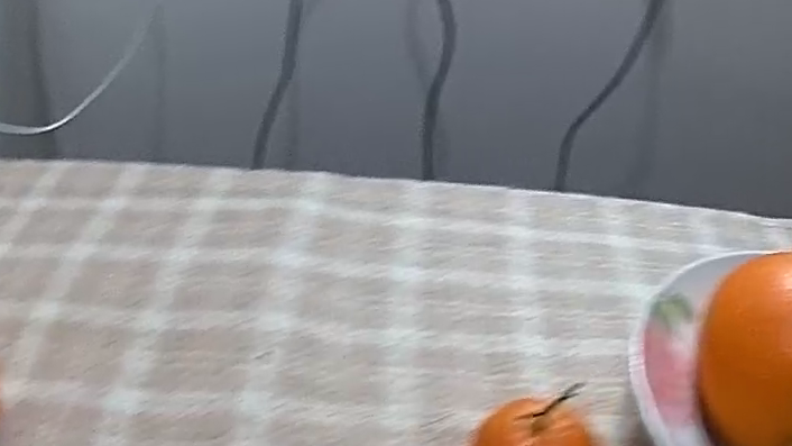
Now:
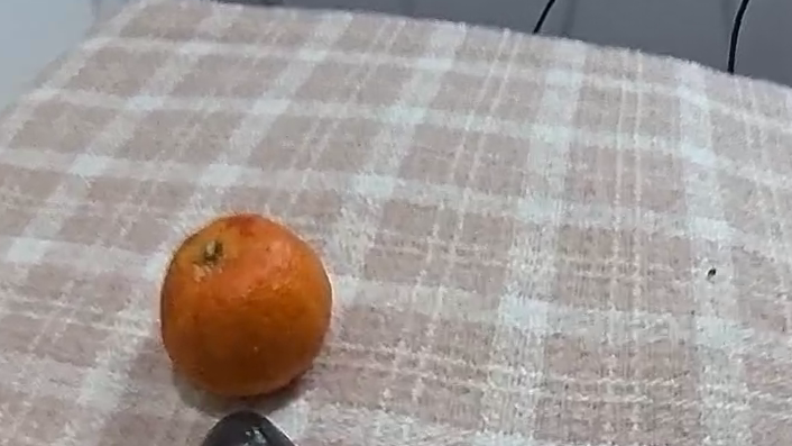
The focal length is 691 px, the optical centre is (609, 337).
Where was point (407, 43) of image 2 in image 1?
[101, 186]
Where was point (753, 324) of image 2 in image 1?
[290, 392]
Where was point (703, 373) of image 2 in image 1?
[237, 433]
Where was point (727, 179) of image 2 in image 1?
[312, 273]
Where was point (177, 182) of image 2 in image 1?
out of view
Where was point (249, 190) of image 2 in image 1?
out of view
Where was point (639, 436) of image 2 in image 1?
out of view
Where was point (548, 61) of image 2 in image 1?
[200, 189]
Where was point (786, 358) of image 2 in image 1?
[312, 417]
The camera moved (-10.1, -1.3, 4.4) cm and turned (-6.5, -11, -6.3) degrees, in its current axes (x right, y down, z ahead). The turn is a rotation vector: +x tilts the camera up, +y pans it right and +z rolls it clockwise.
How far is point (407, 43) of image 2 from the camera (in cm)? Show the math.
Same point in image 1: (101, 186)
Lens distortion: too large to triangulate
Estimated depth ≈ 24.3 cm
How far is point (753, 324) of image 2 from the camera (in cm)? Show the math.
Same point in image 1: (290, 392)
Lens distortion: too large to triangulate
Estimated depth ≈ 18.0 cm
